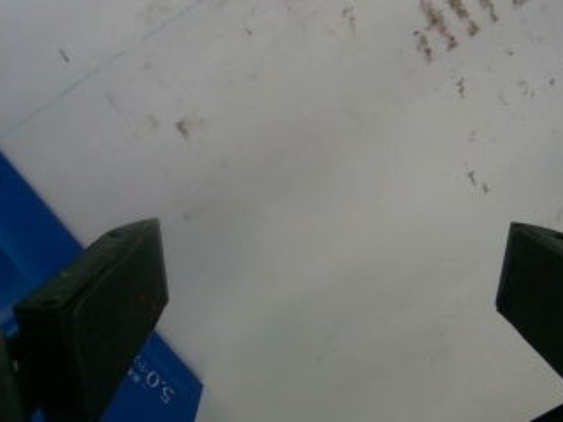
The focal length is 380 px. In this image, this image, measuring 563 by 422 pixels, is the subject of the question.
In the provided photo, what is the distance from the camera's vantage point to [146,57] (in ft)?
0.597

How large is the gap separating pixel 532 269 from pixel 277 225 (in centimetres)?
13.9

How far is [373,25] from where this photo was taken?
183mm

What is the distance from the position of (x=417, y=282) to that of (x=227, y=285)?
109mm

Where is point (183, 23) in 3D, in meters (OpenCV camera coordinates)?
(-0.045, -0.088, 0.179)

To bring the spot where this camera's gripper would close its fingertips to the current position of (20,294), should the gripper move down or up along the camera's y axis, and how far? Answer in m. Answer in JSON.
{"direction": "down", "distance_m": 0.025}

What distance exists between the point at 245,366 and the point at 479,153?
17.9 cm

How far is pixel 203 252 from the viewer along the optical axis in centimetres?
20.7

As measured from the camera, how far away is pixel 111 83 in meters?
0.184

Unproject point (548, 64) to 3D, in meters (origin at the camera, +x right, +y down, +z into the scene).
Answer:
(0.138, -0.076, 0.192)

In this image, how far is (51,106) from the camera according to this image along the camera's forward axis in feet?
0.606

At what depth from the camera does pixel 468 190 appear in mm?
207

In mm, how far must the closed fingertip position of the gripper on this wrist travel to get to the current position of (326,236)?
97

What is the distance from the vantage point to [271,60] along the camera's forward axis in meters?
0.185

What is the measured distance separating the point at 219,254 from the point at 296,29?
0.395 feet

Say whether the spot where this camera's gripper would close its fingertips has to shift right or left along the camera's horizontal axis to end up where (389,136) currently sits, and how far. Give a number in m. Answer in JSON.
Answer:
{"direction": "right", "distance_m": 0.044}

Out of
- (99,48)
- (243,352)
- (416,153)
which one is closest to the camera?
(99,48)

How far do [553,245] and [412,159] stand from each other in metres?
0.134

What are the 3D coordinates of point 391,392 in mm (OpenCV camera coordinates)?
(69, 114, 236)

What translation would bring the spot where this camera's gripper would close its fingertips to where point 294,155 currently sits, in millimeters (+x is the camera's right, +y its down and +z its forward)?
(-6, -36, 84)

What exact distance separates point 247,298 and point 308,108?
0.108 metres

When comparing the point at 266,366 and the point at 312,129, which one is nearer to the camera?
the point at 312,129

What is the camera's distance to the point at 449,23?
0.185 m

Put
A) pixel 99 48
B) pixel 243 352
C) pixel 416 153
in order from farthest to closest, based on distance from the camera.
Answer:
pixel 243 352 > pixel 416 153 > pixel 99 48

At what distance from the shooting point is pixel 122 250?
0.263 ft

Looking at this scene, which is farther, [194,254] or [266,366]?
[266,366]

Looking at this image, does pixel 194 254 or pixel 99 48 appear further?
pixel 194 254
